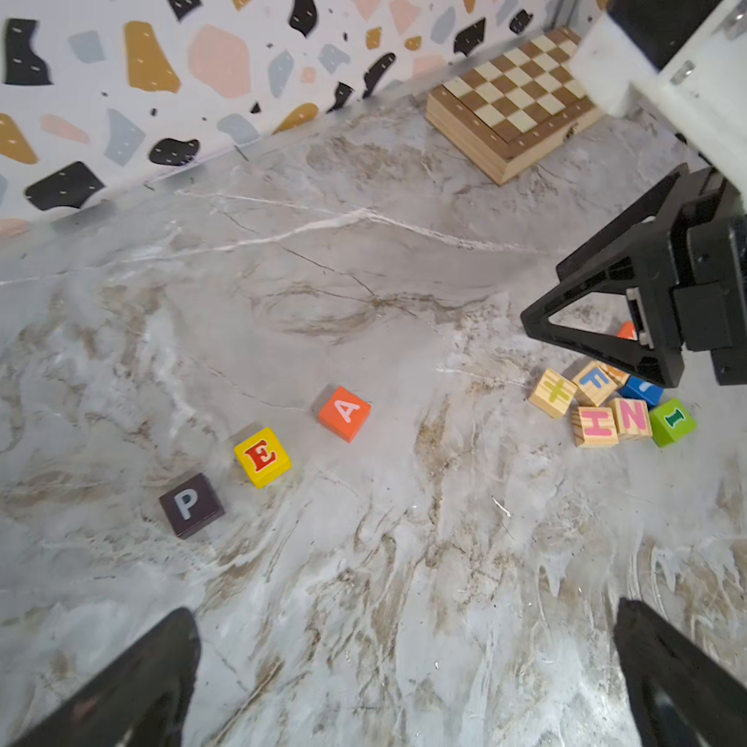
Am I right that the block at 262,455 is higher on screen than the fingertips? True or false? True
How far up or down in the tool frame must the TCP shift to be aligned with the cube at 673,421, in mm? 94 millimeters down
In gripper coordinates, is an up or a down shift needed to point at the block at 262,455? Down
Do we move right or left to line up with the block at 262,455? Left
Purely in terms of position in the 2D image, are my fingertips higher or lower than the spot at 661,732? Higher
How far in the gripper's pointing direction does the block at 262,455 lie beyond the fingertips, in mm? 179 millimeters
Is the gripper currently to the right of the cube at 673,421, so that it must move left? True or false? False
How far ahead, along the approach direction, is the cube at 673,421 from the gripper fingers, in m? 0.238 meters
